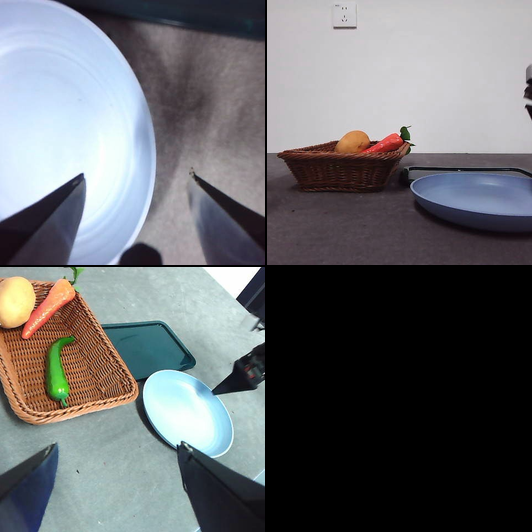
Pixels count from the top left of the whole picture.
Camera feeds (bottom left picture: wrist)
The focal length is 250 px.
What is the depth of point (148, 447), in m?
0.42
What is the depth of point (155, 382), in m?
0.51
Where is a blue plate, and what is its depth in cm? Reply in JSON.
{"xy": [186, 411], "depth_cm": 51.2}
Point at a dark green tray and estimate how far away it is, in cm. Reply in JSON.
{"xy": [146, 344], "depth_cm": 59.4}
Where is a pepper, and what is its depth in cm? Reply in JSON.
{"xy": [55, 370], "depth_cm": 38.9}
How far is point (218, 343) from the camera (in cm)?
73.5
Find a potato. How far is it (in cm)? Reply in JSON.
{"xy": [12, 301], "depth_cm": 39.6}
